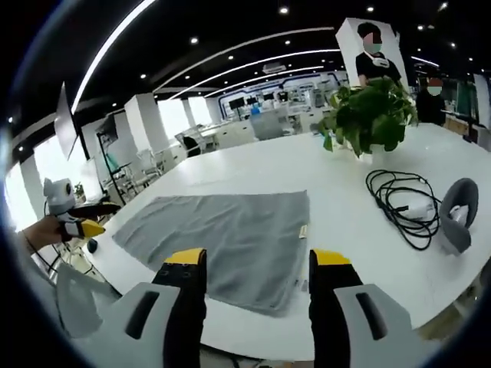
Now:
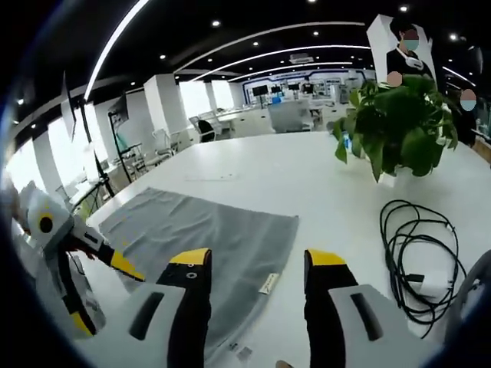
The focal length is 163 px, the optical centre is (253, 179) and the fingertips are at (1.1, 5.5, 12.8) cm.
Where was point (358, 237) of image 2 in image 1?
[353, 196]
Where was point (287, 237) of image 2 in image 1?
[304, 203]
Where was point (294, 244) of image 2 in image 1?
[311, 206]
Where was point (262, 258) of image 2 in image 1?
[292, 219]
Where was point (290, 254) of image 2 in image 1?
[310, 212]
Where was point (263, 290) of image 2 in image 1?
[301, 236]
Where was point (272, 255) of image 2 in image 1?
[298, 215]
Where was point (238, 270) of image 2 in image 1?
[277, 230]
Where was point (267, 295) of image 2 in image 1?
[305, 238]
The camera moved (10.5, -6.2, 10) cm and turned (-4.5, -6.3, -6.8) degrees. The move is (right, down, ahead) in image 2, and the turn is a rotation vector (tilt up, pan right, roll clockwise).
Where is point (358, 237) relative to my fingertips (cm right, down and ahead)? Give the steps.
Same point in image 1: (353, 196)
Lens distortion: too large to triangulate
Depth ≈ 24.6 cm
Right of the camera ≈ 20.0 cm
Down from the camera ≈ 11.0 cm
From the fingertips = (right, down, depth) − fingertips = (20.0, 11.0, 24.6) − (1.1, 5.5, 12.8) = (18.9, 5.5, 11.8) cm
Is that point where the fingertips would close? no
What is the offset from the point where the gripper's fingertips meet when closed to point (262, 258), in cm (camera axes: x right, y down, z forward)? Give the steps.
Same point in image 1: (292, 219)
Lens distortion: too large to triangulate
Depth ≈ 26.4 cm
Right of the camera ≈ 1.7 cm
Down from the camera ≈ 14.1 cm
From the fingertips = (right, down, depth) − fingertips = (1.7, 14.1, 26.4) − (1.1, 5.5, 12.8) = (0.6, 8.6, 13.6) cm
Is that point where the fingertips would close? no
